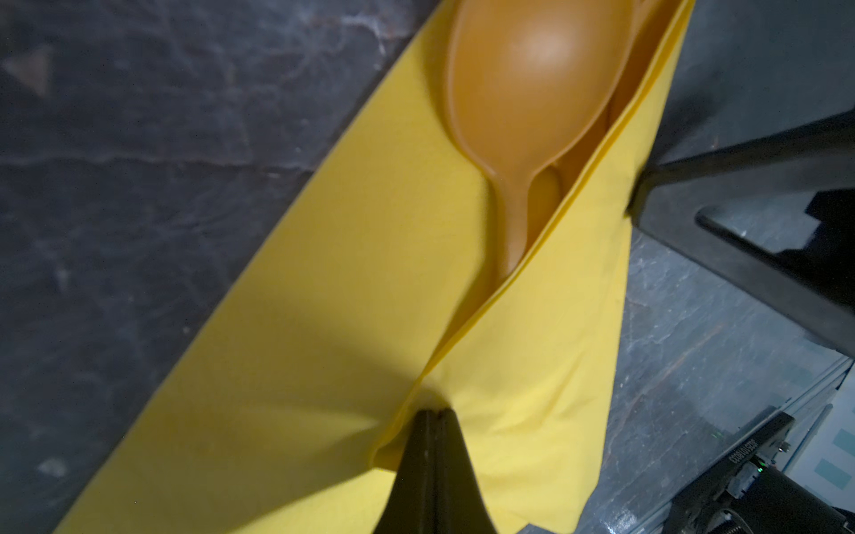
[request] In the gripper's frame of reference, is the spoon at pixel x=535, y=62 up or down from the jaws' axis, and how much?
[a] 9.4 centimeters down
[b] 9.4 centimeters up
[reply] [b]
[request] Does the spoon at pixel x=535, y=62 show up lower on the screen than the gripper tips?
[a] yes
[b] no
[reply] [b]
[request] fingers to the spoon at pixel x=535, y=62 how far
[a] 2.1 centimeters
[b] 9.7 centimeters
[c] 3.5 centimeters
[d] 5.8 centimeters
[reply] [b]
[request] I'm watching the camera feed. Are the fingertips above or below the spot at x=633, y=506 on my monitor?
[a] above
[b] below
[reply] [a]
